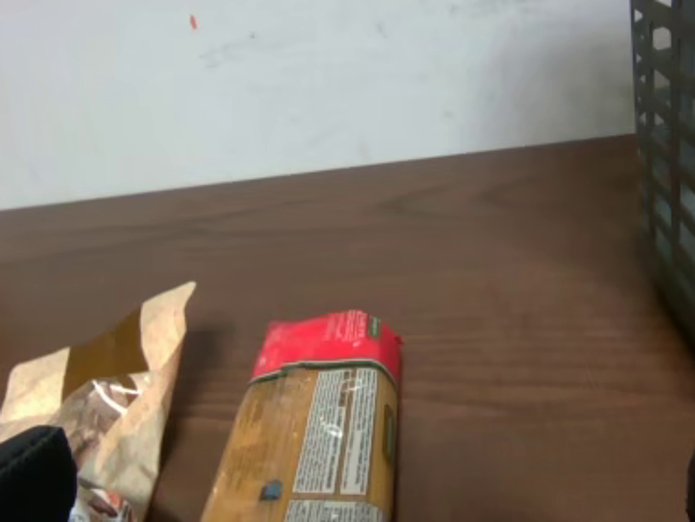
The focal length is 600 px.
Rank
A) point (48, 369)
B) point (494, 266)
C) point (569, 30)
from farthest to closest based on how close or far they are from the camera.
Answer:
point (569, 30)
point (494, 266)
point (48, 369)

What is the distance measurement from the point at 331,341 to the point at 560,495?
0.463 feet

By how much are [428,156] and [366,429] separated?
398 millimetres

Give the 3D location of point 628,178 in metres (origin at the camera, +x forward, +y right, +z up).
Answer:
(0.514, 0.246, 0.072)

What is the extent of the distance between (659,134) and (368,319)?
0.191m

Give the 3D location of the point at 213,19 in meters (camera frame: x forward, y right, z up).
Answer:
(0.567, -0.129, 0.232)

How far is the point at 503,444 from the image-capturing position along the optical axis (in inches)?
11.96

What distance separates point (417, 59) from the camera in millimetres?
572

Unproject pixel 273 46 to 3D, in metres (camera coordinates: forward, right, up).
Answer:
(0.577, -0.072, 0.209)

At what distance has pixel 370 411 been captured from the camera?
0.294 metres

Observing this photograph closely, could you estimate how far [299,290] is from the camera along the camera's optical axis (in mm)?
454

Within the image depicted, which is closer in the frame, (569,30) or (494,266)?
(494,266)

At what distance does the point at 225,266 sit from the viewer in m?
0.502

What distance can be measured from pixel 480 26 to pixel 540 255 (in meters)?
0.242

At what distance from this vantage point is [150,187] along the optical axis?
67.2 centimetres

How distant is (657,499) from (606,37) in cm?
55.7

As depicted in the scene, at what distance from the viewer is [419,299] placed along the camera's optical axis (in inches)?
16.51

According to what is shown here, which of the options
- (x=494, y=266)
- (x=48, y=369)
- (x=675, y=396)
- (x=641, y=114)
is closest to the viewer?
(x=675, y=396)

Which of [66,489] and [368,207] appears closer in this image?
[66,489]

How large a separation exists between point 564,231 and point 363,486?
0.287 m

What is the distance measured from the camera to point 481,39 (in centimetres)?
55.6

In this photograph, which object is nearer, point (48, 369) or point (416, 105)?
point (48, 369)

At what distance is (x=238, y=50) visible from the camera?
0.581 meters
